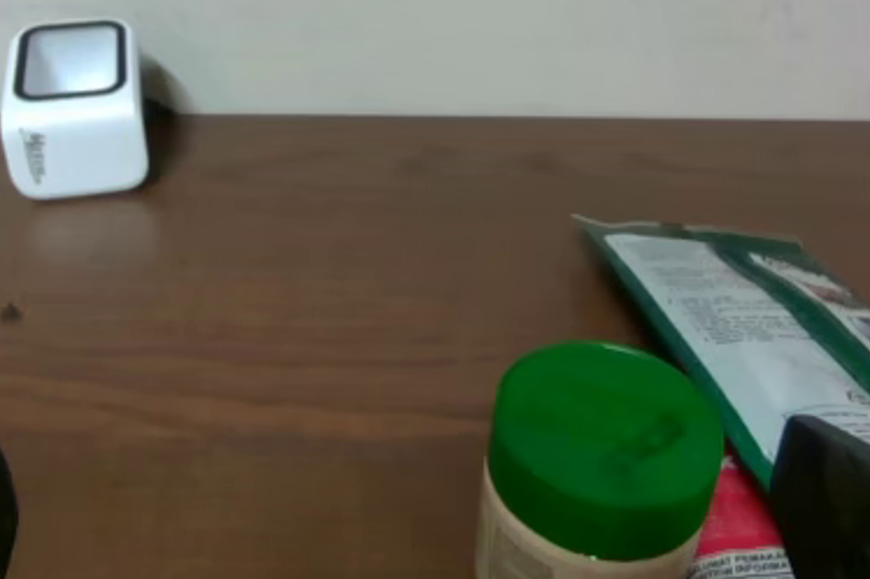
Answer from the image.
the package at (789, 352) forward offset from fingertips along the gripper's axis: 0.18 metres.
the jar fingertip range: 0.13 metres.
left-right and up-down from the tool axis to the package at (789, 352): 0.16 metres right, 0.10 metres down.
